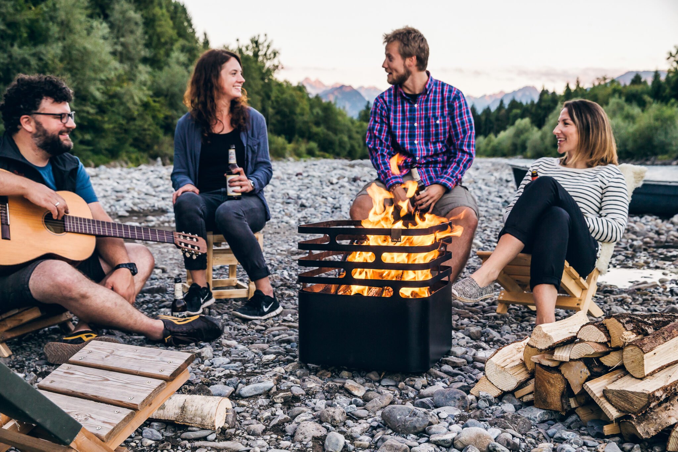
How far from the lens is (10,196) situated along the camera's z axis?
3484 mm

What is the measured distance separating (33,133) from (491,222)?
7801 millimetres

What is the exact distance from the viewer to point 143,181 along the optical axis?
14.2m

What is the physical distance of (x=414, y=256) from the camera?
3.27 m

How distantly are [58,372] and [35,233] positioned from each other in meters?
1.18

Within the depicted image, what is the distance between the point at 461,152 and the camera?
4.61m

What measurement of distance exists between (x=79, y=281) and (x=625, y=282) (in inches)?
202

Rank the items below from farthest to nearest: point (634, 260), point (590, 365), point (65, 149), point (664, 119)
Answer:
point (664, 119), point (634, 260), point (65, 149), point (590, 365)

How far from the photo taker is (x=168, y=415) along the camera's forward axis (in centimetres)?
266

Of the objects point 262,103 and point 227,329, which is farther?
point 262,103

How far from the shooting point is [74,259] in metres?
3.65

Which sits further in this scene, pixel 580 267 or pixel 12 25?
pixel 12 25

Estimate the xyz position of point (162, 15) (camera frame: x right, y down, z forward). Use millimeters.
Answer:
(-14364, -17169, 44031)

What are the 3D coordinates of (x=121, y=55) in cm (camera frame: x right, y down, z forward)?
(-1448, -1141, 3606)

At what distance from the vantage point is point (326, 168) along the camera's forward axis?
22.9m

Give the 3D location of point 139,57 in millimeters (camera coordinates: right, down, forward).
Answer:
(-13472, -11373, 36438)

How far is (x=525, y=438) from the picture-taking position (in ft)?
8.07

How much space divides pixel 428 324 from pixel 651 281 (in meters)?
3.67

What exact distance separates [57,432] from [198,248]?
2414 millimetres

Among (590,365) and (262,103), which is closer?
(590,365)

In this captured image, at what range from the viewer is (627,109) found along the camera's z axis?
38.8 meters

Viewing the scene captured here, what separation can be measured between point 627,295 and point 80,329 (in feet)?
15.1

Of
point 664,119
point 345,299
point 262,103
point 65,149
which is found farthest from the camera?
point 262,103
